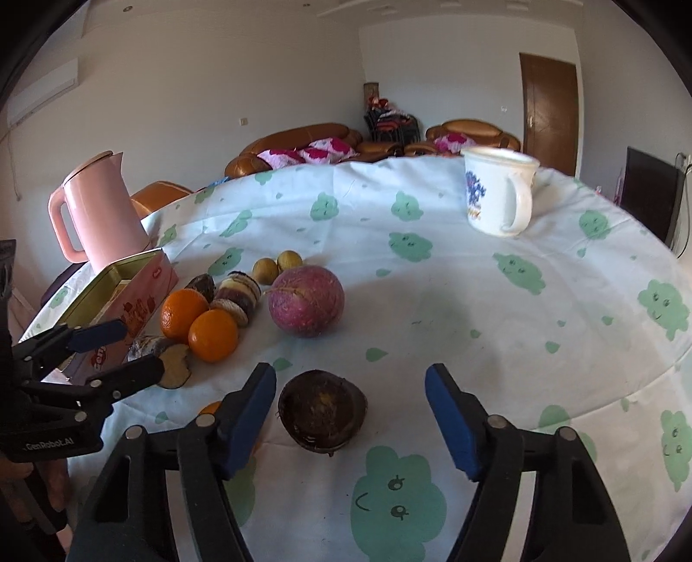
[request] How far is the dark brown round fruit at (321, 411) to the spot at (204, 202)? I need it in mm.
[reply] 470
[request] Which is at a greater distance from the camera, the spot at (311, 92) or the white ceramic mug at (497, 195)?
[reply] spot at (311, 92)
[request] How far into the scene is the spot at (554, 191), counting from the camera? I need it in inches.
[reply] 11.4
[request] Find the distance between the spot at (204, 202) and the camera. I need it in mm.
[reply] 427
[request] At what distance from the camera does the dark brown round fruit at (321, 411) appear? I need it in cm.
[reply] 11.5
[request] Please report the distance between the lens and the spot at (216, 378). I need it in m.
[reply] 0.166
